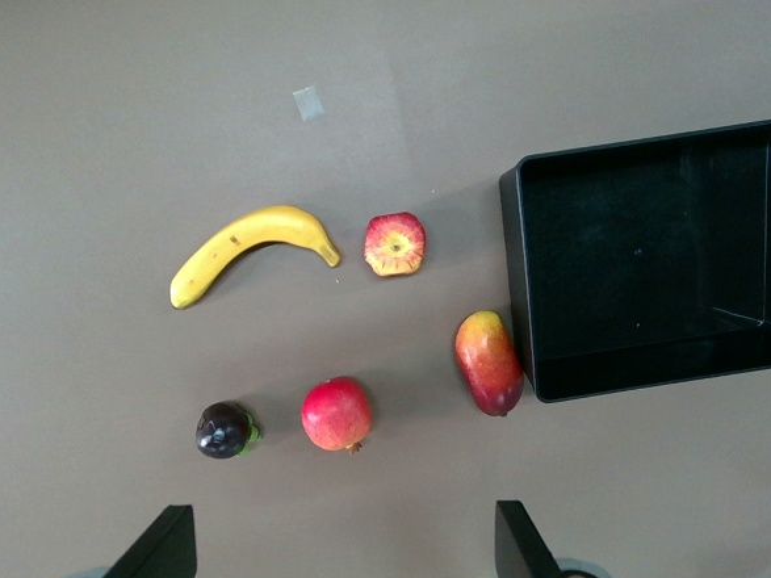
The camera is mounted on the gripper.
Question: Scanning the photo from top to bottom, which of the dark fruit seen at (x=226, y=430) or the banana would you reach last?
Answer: the dark fruit

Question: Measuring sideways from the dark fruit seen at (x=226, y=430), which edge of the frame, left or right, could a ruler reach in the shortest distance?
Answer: left

